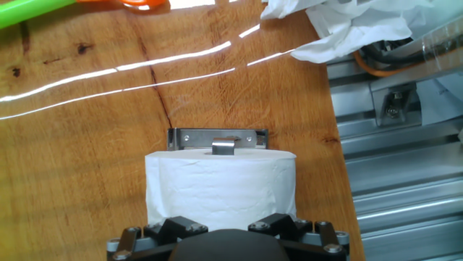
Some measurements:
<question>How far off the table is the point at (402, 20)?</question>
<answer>Roughly 4.9 centimetres</answer>
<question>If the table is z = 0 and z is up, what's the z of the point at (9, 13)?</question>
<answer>Roughly 2.2 centimetres</answer>
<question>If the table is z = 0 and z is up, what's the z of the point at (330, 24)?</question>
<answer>Roughly 2.1 centimetres</answer>
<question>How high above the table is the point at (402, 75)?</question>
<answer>Roughly 6.5 centimetres</answer>
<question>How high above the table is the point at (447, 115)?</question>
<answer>Roughly 0.0 centimetres</answer>
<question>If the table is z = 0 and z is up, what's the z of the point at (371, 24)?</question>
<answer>Roughly 3.7 centimetres</answer>
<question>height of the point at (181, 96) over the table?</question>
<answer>Roughly 0.0 centimetres</answer>
